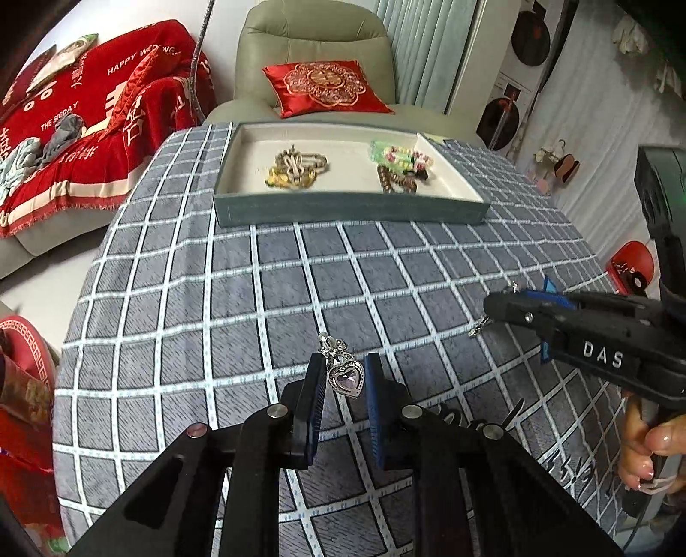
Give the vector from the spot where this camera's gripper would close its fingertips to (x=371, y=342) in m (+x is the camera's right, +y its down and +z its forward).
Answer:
(0.017, -0.002, 0.045)

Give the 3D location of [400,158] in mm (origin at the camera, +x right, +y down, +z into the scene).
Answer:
(72, -178, 314)

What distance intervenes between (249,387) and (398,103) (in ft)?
4.966

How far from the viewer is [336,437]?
135 mm

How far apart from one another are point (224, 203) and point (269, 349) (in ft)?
0.419

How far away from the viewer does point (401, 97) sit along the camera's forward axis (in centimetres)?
110.4

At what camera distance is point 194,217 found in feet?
0.731

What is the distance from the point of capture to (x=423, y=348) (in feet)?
0.586

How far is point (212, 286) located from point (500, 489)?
0.664ft

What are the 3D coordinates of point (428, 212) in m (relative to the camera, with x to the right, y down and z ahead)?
(0.085, -0.084, 0.256)

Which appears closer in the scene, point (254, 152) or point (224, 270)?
point (224, 270)

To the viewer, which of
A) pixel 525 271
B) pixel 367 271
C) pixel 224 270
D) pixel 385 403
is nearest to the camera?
pixel 385 403

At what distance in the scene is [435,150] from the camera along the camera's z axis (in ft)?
1.140

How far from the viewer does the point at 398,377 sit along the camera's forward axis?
6.42 inches

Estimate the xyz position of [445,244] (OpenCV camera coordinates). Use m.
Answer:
(0.101, -0.050, 0.253)

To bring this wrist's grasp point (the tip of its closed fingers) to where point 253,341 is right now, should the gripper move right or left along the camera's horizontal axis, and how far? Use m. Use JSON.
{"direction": "left", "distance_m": 0.060}

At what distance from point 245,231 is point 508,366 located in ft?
0.829

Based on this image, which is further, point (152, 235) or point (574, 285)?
point (574, 285)

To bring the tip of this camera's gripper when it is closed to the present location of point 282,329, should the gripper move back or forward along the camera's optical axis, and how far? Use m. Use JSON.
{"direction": "forward", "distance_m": 0.040}

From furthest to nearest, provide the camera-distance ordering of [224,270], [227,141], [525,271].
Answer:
[227,141], [525,271], [224,270]

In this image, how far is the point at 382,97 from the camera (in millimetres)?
1034

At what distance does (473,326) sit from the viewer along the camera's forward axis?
7.74 inches

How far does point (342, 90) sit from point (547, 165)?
1893 mm

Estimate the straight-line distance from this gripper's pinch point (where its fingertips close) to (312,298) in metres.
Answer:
0.071

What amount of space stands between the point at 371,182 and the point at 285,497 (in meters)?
0.312

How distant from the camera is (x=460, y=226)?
0.279 m

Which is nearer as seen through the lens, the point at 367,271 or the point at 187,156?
the point at 367,271
